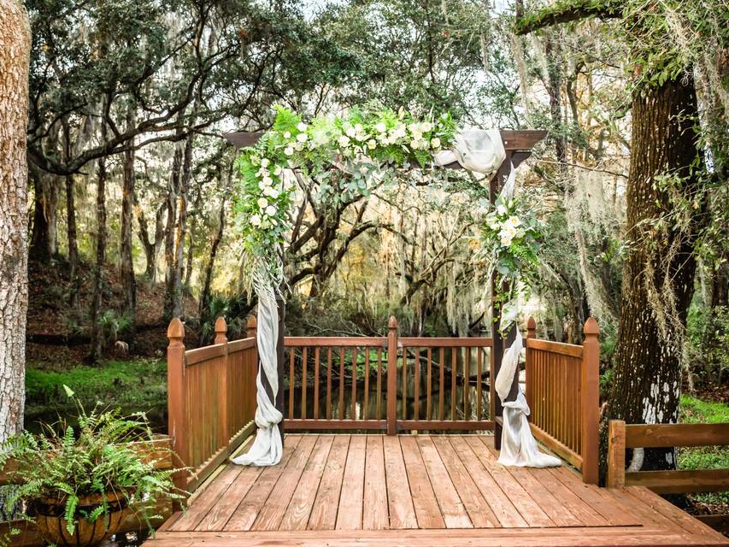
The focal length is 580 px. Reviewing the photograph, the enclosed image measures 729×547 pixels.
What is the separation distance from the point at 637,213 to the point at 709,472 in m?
1.92

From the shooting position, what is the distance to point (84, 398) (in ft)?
32.7

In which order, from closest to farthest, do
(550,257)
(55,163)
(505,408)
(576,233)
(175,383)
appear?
(175,383), (505,408), (576,233), (550,257), (55,163)

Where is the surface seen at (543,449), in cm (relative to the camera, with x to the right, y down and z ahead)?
(147, 144, 475)

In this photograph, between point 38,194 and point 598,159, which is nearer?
point 598,159

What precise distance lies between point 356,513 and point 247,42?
730cm

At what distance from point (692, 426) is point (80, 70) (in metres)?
8.87

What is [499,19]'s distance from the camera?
25.5 feet

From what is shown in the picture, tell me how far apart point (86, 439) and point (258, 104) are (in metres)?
7.70

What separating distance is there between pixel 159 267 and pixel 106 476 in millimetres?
13913

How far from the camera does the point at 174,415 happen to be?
3395mm

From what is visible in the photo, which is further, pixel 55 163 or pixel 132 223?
pixel 132 223

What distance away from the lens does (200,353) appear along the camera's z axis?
3777mm

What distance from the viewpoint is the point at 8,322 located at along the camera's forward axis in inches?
146

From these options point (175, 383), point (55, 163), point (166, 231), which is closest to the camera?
point (175, 383)

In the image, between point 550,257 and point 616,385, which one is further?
point 550,257

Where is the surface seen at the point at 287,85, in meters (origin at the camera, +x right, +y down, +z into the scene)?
(-1.18, -2.88, 8.98)

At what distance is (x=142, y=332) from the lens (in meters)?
12.6

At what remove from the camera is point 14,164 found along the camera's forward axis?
3.80 metres

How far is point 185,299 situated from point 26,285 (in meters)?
11.4

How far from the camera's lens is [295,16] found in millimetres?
8453

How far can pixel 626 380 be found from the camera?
4.45 metres

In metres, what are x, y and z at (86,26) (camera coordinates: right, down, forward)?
(-4.15, -3.69, 8.81)
